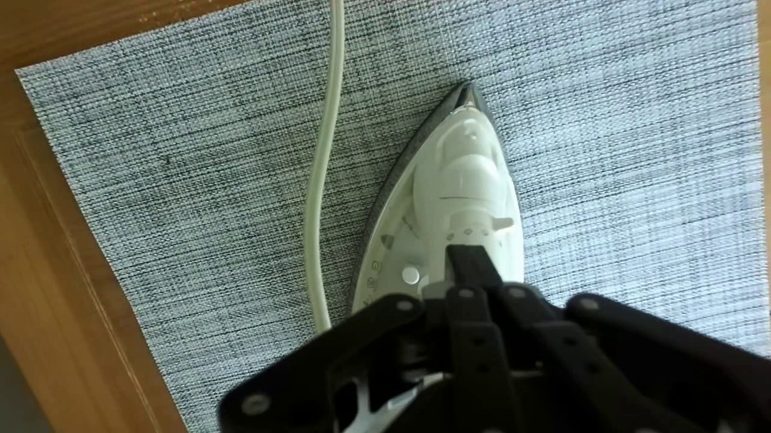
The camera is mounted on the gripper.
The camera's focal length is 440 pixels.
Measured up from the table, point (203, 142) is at 0.00 m.
